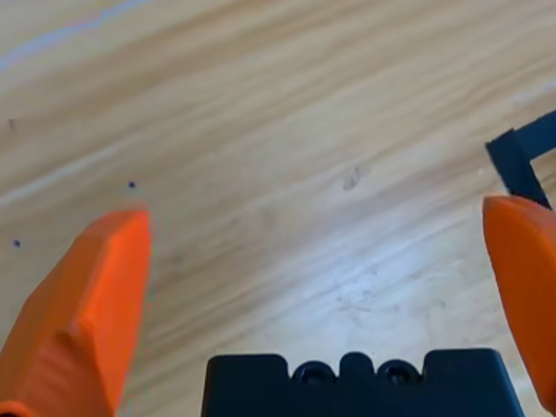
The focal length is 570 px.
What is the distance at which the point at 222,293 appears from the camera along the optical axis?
30.9 cm

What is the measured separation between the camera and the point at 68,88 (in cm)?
30.1

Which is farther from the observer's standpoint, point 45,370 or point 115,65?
point 115,65

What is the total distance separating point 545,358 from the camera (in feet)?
0.36

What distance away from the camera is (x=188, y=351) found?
307mm

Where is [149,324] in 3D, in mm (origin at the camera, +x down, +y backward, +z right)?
(62, -306, -69)

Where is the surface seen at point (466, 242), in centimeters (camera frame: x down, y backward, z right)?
(2.0, -32.1, 10.8)

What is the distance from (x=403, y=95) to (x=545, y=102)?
0.281 feet

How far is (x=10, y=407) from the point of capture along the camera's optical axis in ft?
0.26

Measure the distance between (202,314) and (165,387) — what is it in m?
0.04

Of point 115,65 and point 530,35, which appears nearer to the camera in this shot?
point 115,65

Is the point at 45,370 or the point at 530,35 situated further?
the point at 530,35

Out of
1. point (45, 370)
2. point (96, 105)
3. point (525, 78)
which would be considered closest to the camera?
point (45, 370)

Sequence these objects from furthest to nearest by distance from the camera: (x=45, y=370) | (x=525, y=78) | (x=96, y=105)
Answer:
(x=525, y=78)
(x=96, y=105)
(x=45, y=370)

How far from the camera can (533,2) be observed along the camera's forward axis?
324 millimetres

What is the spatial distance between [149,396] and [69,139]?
5.68 inches

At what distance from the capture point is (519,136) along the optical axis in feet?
1.06

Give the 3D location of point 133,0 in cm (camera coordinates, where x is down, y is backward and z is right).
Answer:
(-11.3, -30.4, -7.8)

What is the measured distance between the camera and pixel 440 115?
0.32 m

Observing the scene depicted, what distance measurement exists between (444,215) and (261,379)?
260mm

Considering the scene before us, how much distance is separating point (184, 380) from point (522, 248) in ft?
0.75

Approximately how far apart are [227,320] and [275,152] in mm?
95

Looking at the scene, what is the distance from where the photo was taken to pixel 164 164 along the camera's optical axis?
1.004 ft
